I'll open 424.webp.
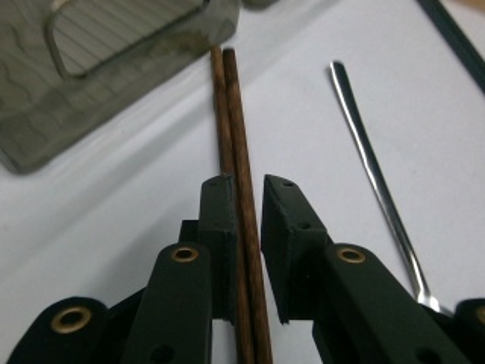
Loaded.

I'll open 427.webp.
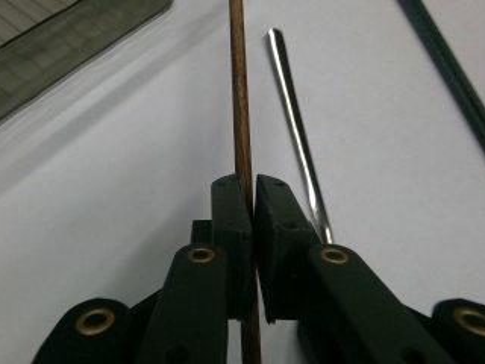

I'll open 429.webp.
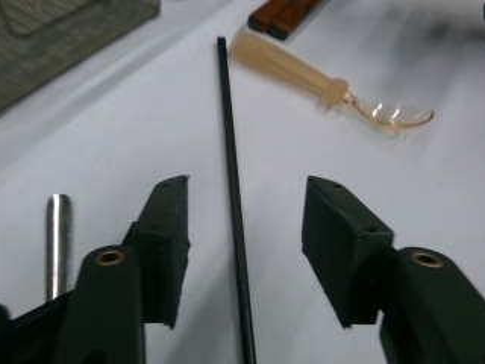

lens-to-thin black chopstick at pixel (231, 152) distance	174 millimetres
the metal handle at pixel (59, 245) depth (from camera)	133 millimetres
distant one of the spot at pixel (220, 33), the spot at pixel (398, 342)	the spot at pixel (220, 33)
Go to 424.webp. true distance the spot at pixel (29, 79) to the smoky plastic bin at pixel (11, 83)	6 millimetres
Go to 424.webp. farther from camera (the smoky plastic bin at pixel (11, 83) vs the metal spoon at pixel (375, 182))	the metal spoon
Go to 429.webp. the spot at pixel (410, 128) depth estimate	211 millimetres
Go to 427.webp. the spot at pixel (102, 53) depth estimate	171 millimetres
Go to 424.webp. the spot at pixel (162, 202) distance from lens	140 millimetres
